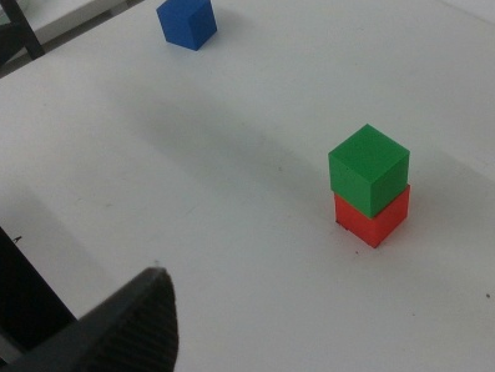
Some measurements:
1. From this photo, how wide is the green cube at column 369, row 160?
0.068 m
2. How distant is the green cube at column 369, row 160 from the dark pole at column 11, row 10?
0.503 m
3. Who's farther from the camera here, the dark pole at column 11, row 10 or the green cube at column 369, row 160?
The dark pole
